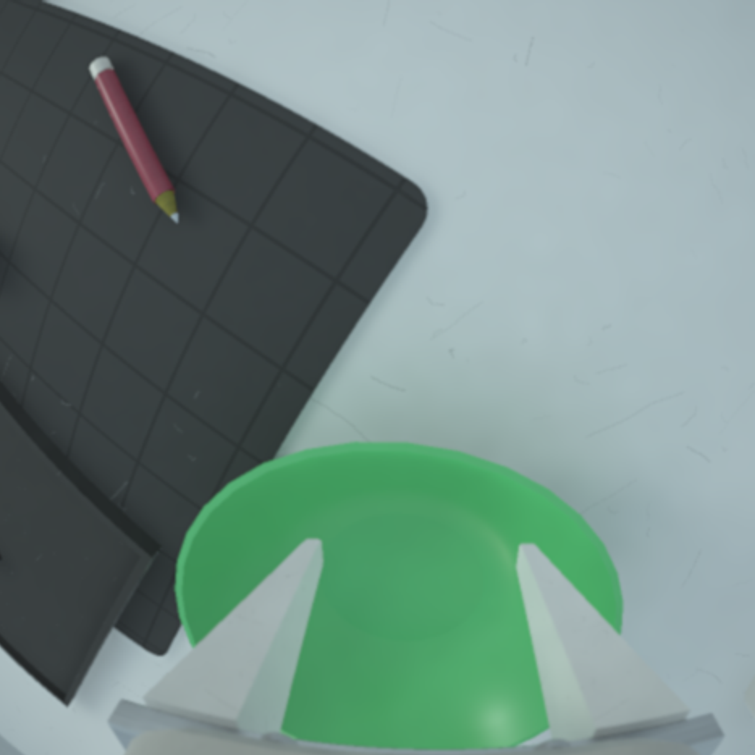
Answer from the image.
State the lateral offset of the pen with respect to the gripper tips.
A) 12.6 cm to the right
B) 12.6 cm to the left
-> B)
Which of the two, the tray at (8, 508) or the bowl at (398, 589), is closer to the fingers of the gripper?
A) the bowl
B) the tray
-> A)
Give me the fingertip distance to point (712, 238).
A) 36.4 cm
B) 17.8 cm
-> B)
How far away along the pointing direction is the pen from the gripper fingertips?
A) 7.9 cm
B) 4.4 cm
-> A)
